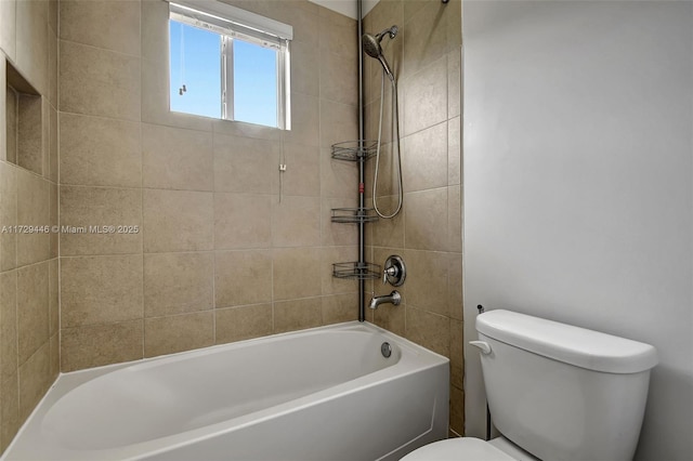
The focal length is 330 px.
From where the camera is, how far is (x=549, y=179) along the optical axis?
3.80ft

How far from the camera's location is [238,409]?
1.72 meters

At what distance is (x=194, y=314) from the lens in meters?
1.71

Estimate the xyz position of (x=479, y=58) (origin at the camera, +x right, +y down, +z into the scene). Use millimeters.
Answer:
(571, -738, 1400)

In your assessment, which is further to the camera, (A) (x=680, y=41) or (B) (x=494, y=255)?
(B) (x=494, y=255)

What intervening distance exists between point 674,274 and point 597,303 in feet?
0.69

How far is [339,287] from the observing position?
214cm

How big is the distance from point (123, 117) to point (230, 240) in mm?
765

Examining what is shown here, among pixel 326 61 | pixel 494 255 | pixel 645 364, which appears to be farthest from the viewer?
pixel 326 61

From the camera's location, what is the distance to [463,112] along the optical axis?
57.5 inches

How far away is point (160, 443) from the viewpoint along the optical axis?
38.9 inches

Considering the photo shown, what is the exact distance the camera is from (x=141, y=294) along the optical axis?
5.23ft

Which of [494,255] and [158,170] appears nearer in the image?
[494,255]

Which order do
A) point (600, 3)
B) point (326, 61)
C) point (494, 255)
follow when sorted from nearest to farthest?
point (600, 3) → point (494, 255) → point (326, 61)

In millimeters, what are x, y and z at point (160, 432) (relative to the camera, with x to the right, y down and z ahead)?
(-853, 928, 1496)

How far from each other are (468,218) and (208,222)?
4.29ft

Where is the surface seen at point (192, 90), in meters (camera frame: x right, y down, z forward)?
(-0.83, -0.75, 1.75)

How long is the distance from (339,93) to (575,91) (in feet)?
4.56

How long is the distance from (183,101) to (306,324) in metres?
1.44

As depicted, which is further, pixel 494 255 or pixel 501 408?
pixel 494 255

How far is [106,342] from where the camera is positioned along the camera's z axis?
153 centimetres

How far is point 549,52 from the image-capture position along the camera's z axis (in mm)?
1154

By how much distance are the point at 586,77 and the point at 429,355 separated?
131cm
